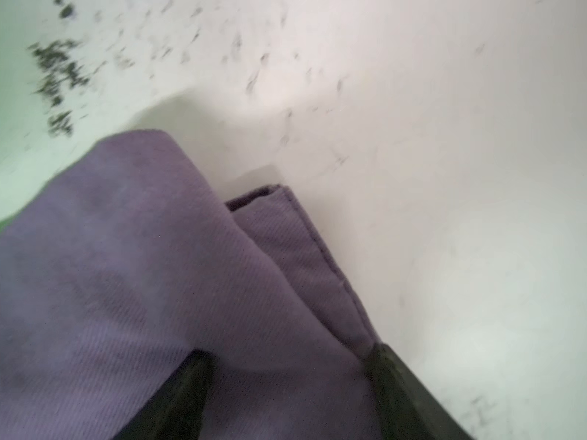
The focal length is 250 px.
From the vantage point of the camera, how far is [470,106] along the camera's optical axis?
0.127 m

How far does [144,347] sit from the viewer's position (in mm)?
93

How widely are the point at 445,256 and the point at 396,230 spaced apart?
2.7 centimetres

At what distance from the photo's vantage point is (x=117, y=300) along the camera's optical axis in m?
0.096

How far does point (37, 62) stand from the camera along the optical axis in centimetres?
12.1

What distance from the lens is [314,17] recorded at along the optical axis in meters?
0.127

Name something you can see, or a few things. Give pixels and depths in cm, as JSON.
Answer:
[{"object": "trousers", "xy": [113, 285], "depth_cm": 9.7}]

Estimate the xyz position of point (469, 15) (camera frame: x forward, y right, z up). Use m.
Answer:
(0.130, 0.093, 0.100)

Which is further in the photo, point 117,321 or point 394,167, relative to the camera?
point 394,167

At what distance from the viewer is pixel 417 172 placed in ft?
0.406

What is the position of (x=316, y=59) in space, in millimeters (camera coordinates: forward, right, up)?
(126, 12, 76)

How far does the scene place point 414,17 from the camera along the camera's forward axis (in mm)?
129

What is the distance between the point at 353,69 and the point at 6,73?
6.78 inches

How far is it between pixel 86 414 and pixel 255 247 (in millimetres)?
85

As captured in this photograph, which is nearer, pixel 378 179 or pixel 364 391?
pixel 364 391

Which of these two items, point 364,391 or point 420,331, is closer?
point 364,391

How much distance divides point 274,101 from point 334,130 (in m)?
0.033

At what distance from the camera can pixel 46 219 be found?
0.103m
